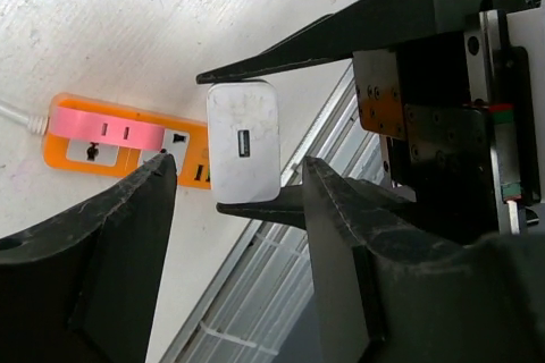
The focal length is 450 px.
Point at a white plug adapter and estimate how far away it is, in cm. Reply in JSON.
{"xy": [243, 126], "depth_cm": 19.8}
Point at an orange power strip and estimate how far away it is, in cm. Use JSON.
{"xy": [185, 135], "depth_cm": 33.9}
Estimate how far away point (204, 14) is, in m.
0.36
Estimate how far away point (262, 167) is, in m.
0.20
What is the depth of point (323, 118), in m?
0.43
